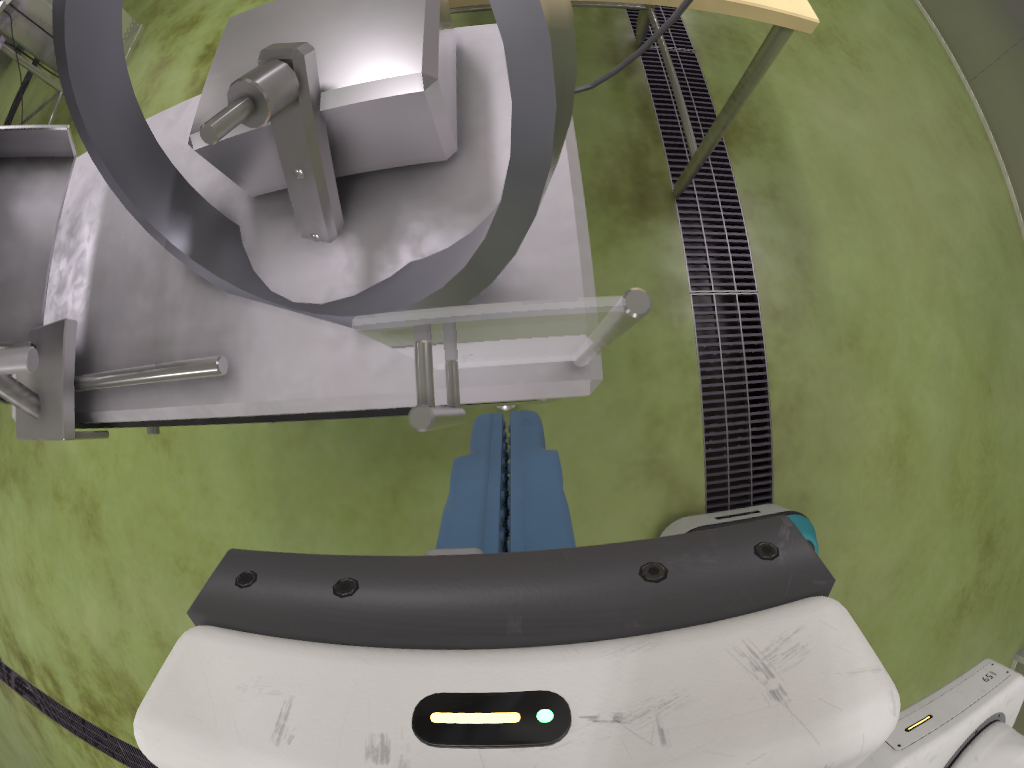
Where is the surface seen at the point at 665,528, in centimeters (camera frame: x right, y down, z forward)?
(43.3, 40.7, 118.7)

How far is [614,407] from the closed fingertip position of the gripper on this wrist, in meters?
1.129

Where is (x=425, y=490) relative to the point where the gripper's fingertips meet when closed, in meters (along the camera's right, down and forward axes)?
(-0.246, 0.285, 1.093)

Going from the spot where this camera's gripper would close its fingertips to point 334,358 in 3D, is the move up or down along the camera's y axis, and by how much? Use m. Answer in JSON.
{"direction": "up", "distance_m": 0.040}

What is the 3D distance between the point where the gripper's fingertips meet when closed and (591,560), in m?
0.094

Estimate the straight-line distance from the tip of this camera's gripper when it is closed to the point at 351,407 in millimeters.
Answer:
250

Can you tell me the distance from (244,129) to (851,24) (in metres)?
2.743

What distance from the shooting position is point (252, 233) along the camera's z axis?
37.6 cm

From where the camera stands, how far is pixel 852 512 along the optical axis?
3.942 feet

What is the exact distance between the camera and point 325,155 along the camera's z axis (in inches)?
11.93

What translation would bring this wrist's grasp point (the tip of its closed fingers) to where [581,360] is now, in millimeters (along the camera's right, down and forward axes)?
(50, -35, 154)

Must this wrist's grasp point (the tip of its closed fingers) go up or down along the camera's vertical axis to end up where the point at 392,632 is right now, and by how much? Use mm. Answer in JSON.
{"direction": "down", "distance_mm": 18}

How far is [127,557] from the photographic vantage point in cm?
127.5

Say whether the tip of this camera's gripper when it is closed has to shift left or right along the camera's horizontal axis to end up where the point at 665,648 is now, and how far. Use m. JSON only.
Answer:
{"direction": "right", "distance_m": 0.022}

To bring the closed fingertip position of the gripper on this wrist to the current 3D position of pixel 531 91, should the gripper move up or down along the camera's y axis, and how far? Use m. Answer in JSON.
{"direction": "up", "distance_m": 0.144}

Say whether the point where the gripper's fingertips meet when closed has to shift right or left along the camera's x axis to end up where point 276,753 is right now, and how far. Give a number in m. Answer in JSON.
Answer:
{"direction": "left", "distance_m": 0.028}

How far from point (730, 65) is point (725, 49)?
0.094m

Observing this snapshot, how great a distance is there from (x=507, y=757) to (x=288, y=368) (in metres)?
0.386

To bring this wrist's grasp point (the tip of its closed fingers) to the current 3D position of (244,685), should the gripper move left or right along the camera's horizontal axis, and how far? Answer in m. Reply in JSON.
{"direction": "left", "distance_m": 0.036}

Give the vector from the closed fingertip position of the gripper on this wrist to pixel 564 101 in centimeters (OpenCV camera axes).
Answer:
(2.6, -15.4, 2.5)
